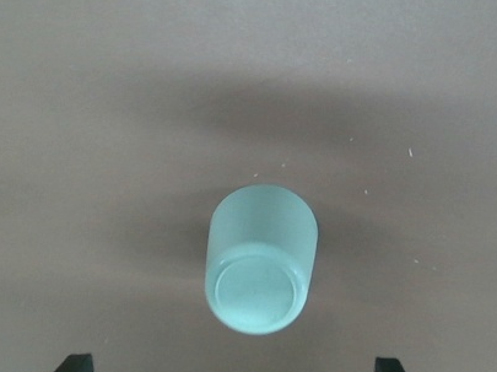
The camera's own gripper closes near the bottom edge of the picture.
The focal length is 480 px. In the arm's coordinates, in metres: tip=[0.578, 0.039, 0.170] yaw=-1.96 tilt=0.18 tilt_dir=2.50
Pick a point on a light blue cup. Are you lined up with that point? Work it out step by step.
Light blue cup: pixel (263, 225)
Spot straight below the gripper: (256, 258)
Offset right in the picture ≈ 0.002 m
Offset up in the picture ≈ 0.007 m
Picture right, in the arm's axes = (cos(yaw), sin(yaw)) = (cos(-1.96), sin(-1.96)) = (-0.379, -0.925)
Picture up, in the arm's axes = (-sin(yaw), cos(yaw)) = (0.925, -0.379)
Move = offset right · picture right + offset up · picture up = 0.002 · (-0.379, -0.925) + 0.007 · (0.925, -0.379) = (0.006, -0.005) m
New position = tip + move = (0.578, 0.039) + (0.006, -0.005) = (0.584, 0.034) m
Distance to move = √(0.006² + (-0.005)²) = 0.008 m
Lined up (within 0.02 m)? 0.008 < 0.02, so yes
